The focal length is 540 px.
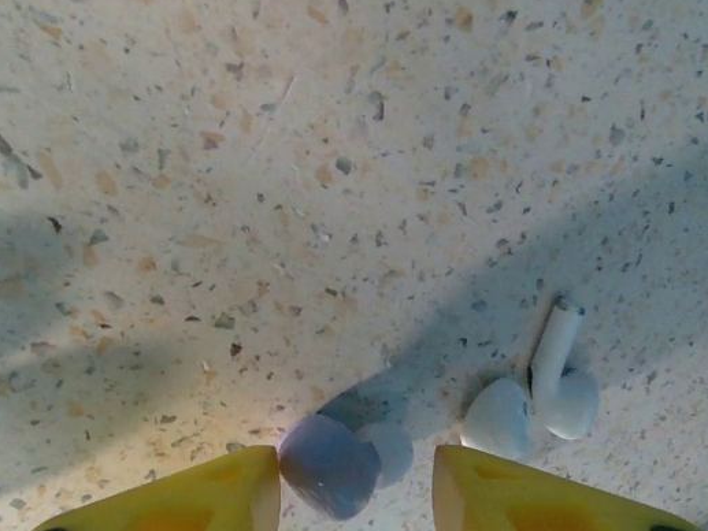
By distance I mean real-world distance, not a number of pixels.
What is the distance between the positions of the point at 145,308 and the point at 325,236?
3.0 centimetres

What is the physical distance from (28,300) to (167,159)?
0.03 metres

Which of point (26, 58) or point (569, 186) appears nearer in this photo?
point (26, 58)

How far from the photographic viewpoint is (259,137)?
0.08 meters

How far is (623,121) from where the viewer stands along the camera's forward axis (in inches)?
4.18

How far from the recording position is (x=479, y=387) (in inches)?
4.62

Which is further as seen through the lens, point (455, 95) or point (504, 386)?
point (504, 386)

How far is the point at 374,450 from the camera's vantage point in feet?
0.32

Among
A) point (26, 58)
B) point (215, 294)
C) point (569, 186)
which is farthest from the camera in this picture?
point (569, 186)

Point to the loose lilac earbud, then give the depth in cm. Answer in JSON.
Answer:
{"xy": [330, 463], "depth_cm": 9.2}

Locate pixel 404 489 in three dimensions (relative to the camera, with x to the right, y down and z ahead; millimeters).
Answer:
(11, 51, 120)

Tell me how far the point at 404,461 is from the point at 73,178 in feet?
0.25

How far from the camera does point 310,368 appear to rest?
97 mm

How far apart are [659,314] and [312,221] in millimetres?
97

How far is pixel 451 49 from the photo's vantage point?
8.6 centimetres

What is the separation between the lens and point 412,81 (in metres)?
0.09

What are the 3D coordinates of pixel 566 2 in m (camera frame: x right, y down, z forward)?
(0.036, -0.045, 0.091)

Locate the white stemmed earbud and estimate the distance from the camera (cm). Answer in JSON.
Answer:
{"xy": [574, 407], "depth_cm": 11.7}

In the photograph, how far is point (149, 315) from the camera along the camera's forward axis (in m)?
0.08
